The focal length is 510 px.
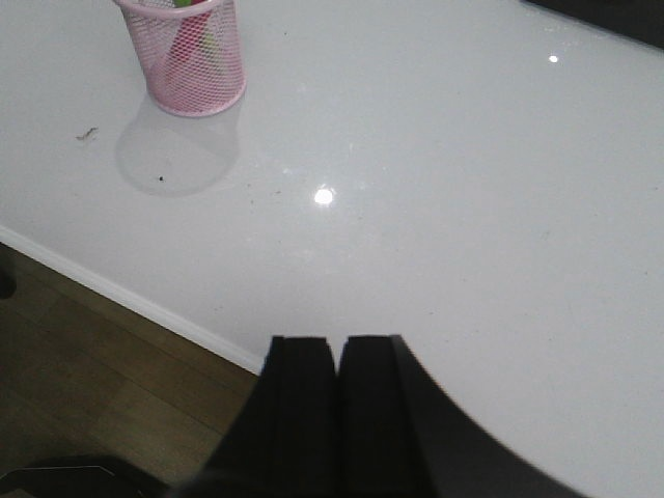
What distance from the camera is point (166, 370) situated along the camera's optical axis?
0.97 metres

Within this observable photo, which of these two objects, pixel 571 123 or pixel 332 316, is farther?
pixel 571 123

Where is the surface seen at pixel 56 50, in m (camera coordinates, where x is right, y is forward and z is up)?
(-0.239, 0.453, 0.164)

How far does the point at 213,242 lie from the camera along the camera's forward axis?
0.36 metres

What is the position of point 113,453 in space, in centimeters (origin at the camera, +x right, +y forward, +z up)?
(-38.1, 91.2, -38.4)

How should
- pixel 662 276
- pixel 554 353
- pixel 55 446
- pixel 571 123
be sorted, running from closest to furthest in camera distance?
pixel 554 353 → pixel 662 276 → pixel 571 123 → pixel 55 446

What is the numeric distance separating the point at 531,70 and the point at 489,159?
11.6 centimetres

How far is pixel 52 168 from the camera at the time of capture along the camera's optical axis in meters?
0.39

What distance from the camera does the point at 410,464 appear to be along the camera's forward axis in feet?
0.25

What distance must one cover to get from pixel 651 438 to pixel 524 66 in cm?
31.7

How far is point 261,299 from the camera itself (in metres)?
0.34

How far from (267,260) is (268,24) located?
24.8 centimetres

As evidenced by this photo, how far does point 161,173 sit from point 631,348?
352 millimetres

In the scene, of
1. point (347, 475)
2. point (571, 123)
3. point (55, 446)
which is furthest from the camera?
point (55, 446)

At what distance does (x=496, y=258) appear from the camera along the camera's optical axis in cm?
36.7

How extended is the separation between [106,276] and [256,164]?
136 mm

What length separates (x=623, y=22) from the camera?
0.50 metres

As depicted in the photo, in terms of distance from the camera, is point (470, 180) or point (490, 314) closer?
point (490, 314)

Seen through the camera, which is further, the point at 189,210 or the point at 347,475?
the point at 189,210

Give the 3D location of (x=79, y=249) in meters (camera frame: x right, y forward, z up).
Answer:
(-0.173, 0.357, -0.009)

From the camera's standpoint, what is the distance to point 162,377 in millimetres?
965

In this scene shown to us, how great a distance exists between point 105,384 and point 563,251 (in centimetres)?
86.8

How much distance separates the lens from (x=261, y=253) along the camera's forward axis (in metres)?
0.36
